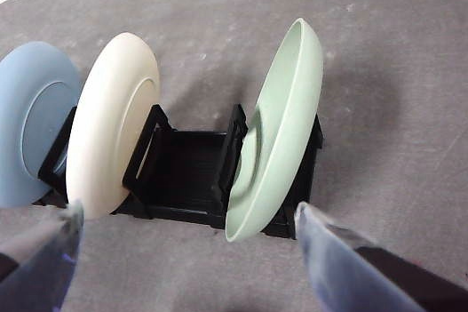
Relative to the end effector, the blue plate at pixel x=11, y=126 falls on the left.
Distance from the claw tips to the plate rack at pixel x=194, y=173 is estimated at 13.3 inches.
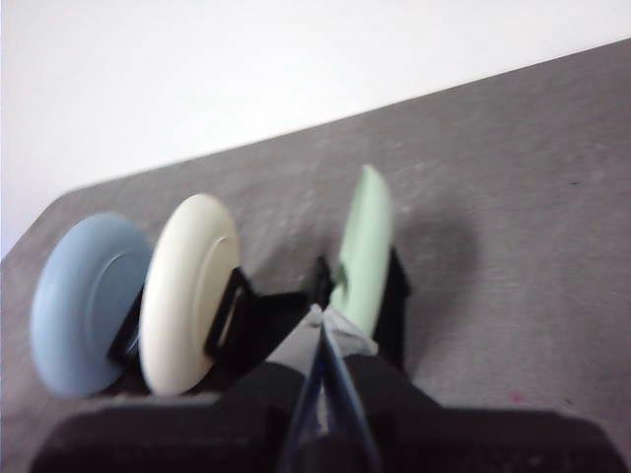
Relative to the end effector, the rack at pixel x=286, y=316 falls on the left.
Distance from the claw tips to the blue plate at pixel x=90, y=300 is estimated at 15.3 inches.
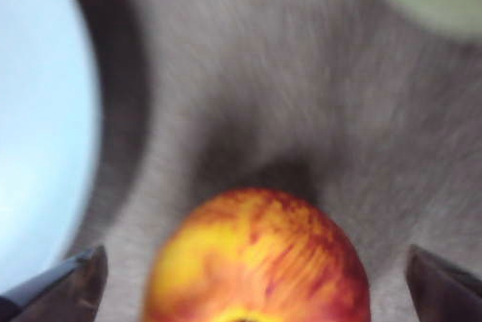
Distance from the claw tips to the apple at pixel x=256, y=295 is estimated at 1.0 inches.
